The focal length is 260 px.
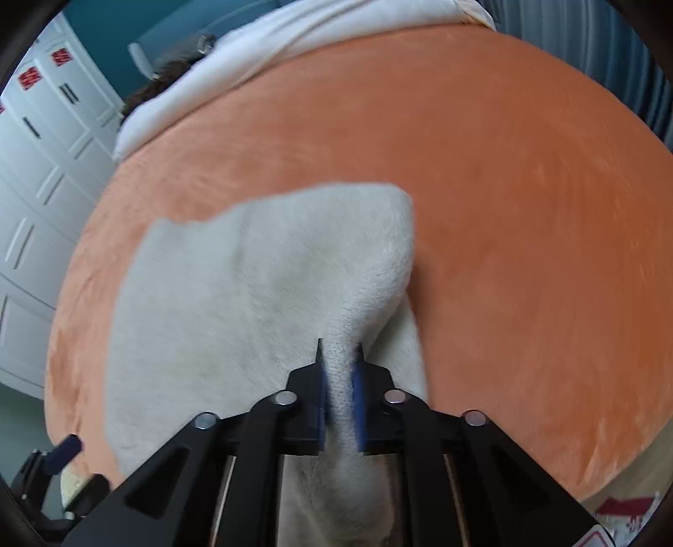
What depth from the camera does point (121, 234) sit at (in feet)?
1.265

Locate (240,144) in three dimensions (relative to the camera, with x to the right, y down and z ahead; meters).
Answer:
(-0.160, -0.229, 0.366)

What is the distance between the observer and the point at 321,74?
453 millimetres

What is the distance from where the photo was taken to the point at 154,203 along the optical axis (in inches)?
14.96

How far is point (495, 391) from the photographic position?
0.443 feet

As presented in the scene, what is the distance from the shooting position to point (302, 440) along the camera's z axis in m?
0.065

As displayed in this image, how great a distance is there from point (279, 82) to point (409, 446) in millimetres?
733

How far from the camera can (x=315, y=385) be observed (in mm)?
88

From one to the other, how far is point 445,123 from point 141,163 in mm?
829

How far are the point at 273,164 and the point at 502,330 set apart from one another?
30.8 centimetres

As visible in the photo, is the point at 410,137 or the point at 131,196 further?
the point at 131,196

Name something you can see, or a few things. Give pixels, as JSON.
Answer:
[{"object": "garment", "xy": [236, 303]}]

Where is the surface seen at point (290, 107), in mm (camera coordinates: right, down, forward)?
(-84, -318, 388)

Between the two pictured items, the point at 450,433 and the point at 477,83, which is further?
the point at 477,83

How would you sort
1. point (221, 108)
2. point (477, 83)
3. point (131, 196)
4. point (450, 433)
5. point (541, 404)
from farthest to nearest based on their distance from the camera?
point (221, 108) → point (131, 196) → point (477, 83) → point (541, 404) → point (450, 433)

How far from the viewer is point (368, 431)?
68mm

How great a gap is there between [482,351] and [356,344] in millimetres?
99

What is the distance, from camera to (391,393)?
80 mm
